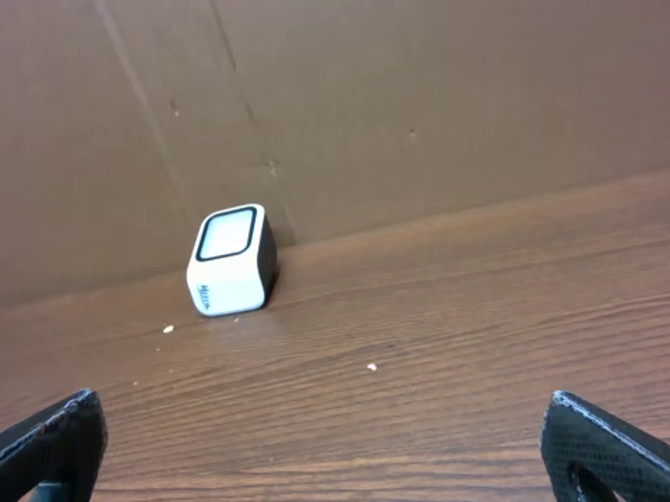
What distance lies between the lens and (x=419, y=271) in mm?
503

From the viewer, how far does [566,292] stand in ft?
1.32

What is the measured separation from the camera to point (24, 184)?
2.193 feet

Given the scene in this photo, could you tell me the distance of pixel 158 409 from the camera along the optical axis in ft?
1.34

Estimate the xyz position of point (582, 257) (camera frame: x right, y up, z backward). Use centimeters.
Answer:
(23.8, -0.6, -44.2)

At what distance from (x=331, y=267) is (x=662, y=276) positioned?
1.092 ft

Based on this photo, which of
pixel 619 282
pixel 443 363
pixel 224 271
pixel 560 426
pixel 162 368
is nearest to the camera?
pixel 560 426

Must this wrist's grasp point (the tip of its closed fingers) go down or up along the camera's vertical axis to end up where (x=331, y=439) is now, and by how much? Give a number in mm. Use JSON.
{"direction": "down", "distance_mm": 102}

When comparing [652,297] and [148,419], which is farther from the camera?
[148,419]

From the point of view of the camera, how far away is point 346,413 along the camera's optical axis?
0.34m

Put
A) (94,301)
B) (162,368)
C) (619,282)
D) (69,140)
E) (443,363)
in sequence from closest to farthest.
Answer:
1. (443,363)
2. (619,282)
3. (162,368)
4. (69,140)
5. (94,301)

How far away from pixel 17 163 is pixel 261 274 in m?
0.44

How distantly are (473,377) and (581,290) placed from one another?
137 millimetres

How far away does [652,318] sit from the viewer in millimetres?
348

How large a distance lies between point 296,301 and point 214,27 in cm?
34.7

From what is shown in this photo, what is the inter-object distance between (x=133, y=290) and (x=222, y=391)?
0.34m

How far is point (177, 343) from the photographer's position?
0.50m

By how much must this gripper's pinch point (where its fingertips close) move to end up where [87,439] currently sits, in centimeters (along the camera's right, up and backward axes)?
(-4.6, -0.3, 0.8)

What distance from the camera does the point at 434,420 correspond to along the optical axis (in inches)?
12.50

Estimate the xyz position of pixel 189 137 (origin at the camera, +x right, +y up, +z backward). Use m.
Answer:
(-0.199, 0.155, -0.609)

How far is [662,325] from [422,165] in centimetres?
33.1

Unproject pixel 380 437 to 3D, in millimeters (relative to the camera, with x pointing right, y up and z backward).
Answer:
(31, -130, -318)

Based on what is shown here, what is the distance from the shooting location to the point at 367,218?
63.4cm

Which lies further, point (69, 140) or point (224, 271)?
point (69, 140)

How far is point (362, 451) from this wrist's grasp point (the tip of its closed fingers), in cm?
24.0

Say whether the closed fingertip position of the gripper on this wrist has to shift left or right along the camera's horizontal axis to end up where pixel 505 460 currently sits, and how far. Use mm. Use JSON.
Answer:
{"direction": "right", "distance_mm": 106}

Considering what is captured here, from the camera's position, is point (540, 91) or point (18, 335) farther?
point (18, 335)
